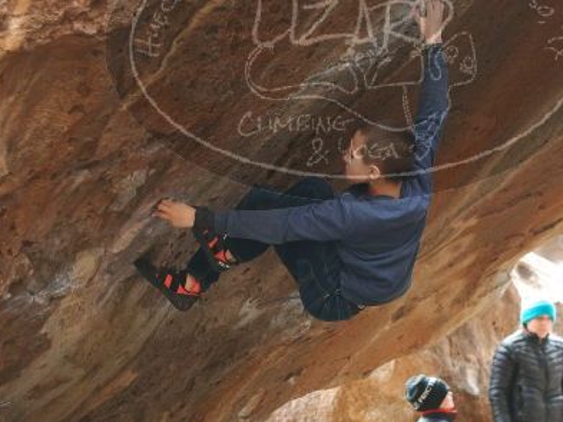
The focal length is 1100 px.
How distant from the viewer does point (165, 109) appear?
2886mm

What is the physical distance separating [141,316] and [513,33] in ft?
4.93

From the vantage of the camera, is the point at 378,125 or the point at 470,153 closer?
the point at 378,125

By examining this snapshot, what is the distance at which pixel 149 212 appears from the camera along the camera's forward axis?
3202mm

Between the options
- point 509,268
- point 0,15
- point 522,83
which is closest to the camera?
point 0,15

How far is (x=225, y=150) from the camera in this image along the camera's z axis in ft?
10.4

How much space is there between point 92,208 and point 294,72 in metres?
0.67

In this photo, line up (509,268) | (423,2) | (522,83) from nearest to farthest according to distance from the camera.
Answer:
1. (423,2)
2. (522,83)
3. (509,268)

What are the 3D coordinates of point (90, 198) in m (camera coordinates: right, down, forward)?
(-0.51, -0.03, 2.99)

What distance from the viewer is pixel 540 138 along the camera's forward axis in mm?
4077

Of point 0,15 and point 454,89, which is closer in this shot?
point 0,15

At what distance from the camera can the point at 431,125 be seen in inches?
121

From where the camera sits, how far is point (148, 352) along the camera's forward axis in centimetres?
382

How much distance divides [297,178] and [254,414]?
1.94 m

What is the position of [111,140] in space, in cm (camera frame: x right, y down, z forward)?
(-44, -18, 286)

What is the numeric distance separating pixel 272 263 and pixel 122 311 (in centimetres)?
70

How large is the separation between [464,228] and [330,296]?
1.40 metres

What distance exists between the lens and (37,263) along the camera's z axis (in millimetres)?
3041

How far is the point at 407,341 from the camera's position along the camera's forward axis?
5.69 meters

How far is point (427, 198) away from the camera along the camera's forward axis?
3.16m

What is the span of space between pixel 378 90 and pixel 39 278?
44.9 inches

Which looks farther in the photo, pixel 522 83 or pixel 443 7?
pixel 522 83

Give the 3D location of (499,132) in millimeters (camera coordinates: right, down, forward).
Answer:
(769, -279, 3850)
